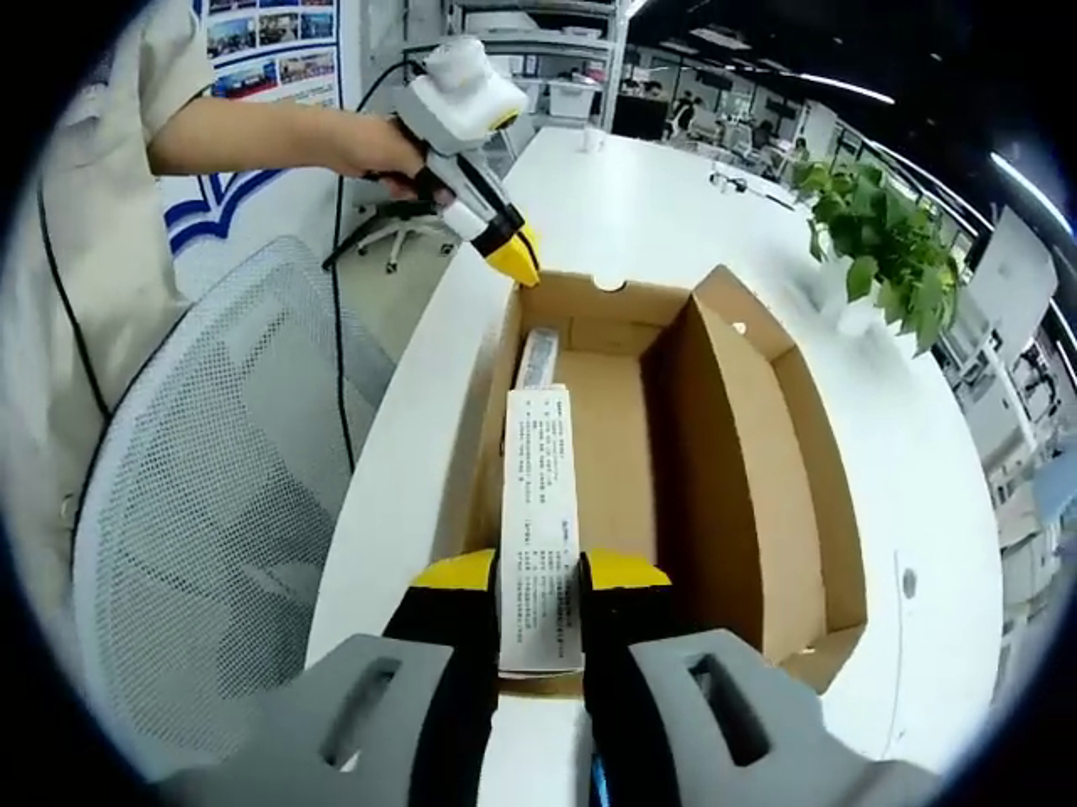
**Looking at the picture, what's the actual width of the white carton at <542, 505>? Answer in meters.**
My estimate is 0.026m.

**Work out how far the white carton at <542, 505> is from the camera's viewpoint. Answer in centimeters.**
Approximately 12.1cm.

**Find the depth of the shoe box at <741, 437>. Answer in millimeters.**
Roughly 195mm.

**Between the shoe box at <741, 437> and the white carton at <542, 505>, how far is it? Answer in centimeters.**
About 14.5cm, straight-line.

